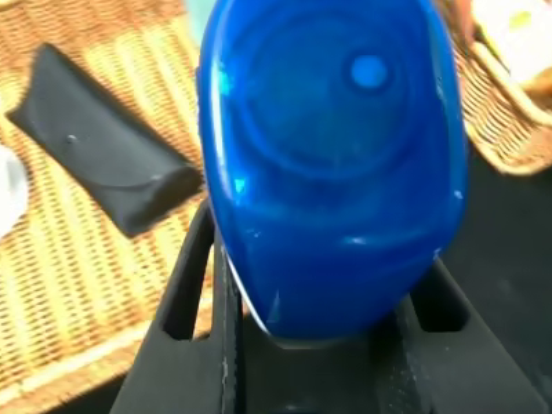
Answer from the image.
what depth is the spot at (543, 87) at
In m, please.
0.351 meters

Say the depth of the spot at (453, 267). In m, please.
0.325 meters

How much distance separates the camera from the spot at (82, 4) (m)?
0.378 meters

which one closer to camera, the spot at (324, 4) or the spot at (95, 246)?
the spot at (324, 4)

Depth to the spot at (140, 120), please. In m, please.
0.342 meters

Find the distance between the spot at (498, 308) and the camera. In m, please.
0.312 meters

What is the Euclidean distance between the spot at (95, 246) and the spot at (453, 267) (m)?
0.264 meters

